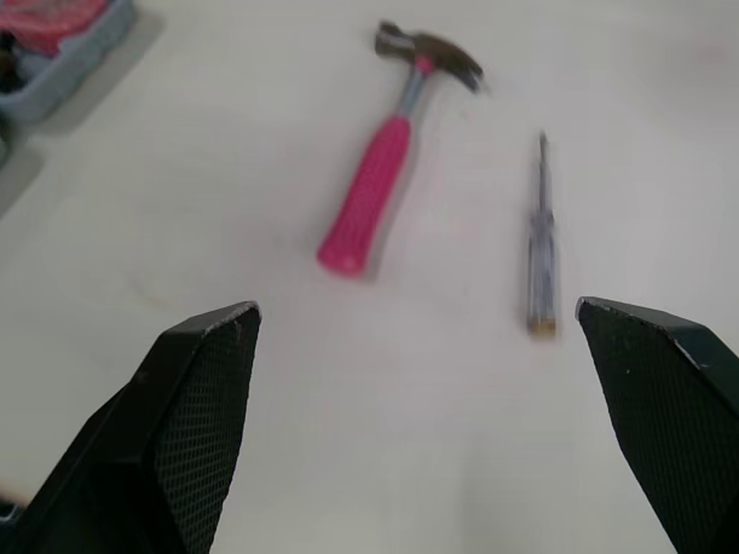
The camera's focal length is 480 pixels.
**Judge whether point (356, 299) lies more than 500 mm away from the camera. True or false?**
false

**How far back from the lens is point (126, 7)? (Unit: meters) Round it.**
~0.29 m

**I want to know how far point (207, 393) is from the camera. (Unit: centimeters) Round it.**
~7 cm

